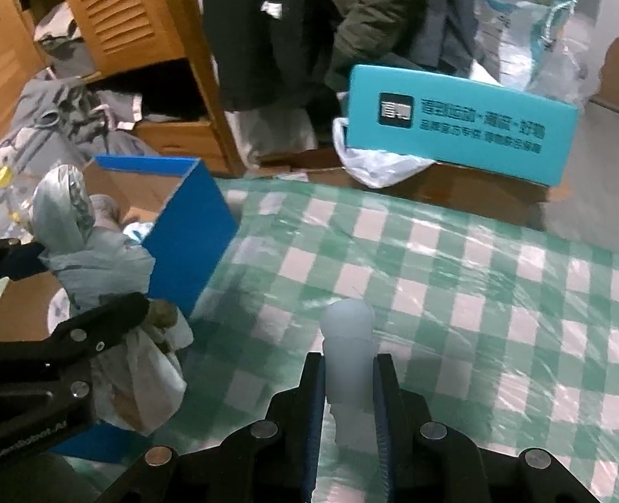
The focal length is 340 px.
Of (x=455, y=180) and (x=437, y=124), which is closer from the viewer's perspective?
(x=437, y=124)

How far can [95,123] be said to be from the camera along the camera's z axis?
909 mm

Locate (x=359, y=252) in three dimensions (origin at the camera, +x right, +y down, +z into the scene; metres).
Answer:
(0.053, 0.001, 0.364)

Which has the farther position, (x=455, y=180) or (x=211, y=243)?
(x=455, y=180)

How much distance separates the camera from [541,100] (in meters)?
0.375

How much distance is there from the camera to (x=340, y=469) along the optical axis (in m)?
0.249

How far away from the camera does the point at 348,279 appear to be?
1.153 ft

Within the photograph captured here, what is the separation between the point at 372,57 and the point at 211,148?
2.033 ft

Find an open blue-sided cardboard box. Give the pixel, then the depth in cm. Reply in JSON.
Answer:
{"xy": [184, 230], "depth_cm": 32.4}

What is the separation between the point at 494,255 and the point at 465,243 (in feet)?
0.110

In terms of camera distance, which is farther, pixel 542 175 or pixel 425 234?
pixel 542 175

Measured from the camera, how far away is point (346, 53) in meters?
0.442

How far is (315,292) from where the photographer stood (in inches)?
13.69

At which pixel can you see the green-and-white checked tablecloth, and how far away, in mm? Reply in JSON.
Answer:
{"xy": [530, 336], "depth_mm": 280}

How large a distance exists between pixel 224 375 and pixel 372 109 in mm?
416

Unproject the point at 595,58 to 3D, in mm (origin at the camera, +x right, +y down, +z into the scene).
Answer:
(455, -340, 354)

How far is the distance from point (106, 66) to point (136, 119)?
0.732ft

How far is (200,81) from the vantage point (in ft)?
2.520

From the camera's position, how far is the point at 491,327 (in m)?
0.296
